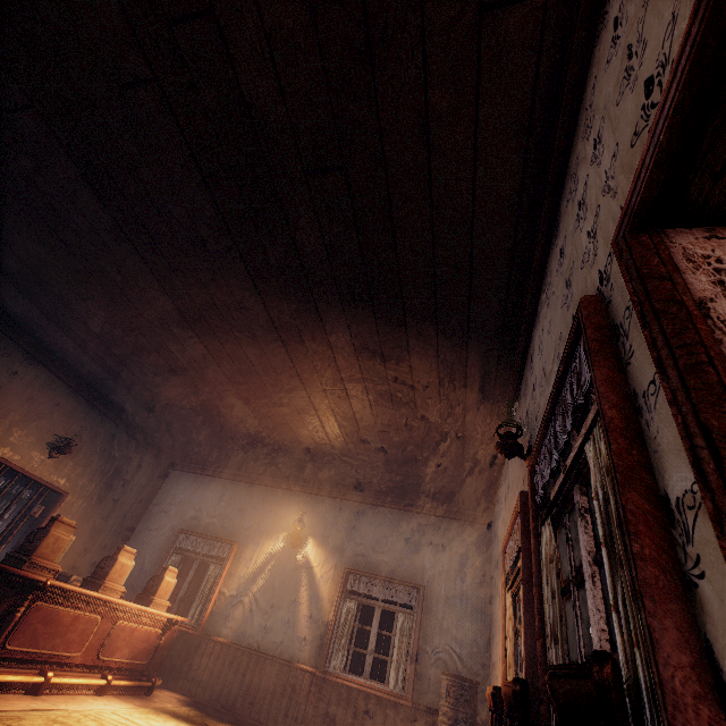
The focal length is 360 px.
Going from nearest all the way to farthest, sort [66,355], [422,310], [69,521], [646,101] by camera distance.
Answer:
[646,101], [422,310], [69,521], [66,355]

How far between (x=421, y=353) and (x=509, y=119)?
2386 mm

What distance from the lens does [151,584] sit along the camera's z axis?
5.93 meters

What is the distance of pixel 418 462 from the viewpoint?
629 centimetres

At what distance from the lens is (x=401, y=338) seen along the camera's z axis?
162 inches

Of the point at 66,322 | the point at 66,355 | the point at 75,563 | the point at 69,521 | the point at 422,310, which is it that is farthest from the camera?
the point at 75,563

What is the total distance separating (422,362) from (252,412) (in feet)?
11.3

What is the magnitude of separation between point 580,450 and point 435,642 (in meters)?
6.28

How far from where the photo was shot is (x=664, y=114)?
900 mm

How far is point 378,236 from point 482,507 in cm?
594

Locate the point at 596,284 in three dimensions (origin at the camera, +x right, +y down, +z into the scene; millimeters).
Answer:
(1046, -354, 1629)

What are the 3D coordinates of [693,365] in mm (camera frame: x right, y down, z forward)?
(670, 6, 736)

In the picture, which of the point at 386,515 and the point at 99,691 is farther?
the point at 386,515

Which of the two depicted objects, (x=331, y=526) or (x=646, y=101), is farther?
(x=331, y=526)

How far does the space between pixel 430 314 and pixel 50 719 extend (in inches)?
205

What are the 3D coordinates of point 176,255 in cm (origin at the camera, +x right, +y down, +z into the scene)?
(-205, -118, 398)

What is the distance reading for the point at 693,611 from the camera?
81 cm

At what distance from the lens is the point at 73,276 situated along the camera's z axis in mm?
4680

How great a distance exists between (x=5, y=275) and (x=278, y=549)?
6567 mm

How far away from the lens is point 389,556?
7.14m

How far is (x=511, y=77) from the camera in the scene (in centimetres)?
221

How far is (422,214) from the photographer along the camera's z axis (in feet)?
9.78

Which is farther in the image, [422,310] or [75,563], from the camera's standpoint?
[75,563]
